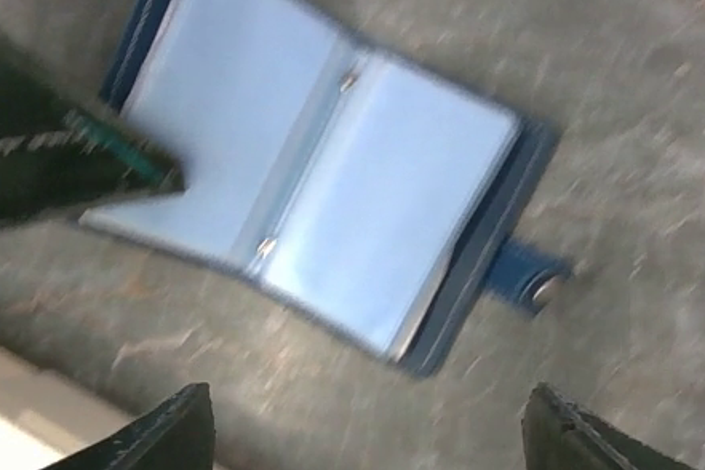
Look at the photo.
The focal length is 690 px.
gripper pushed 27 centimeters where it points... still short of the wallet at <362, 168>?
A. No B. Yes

A.

